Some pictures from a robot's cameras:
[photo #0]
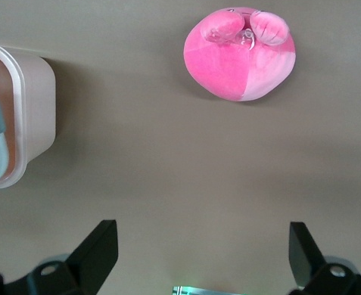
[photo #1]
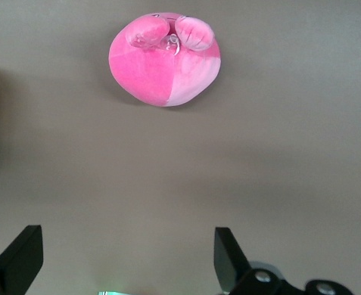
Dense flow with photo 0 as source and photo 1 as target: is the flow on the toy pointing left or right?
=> left
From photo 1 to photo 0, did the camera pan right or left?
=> left
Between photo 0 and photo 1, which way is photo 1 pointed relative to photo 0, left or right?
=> right
